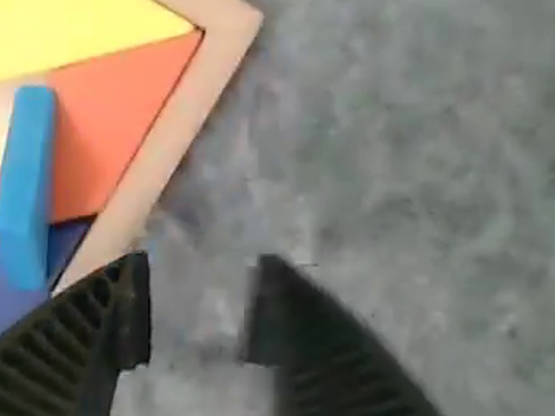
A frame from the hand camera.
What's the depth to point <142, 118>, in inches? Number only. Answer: 6.4
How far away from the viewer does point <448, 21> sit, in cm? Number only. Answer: 17.5
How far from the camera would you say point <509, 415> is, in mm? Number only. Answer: 212
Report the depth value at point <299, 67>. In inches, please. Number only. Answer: 6.8
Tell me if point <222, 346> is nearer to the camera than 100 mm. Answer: No.
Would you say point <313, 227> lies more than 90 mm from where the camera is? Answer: Yes.
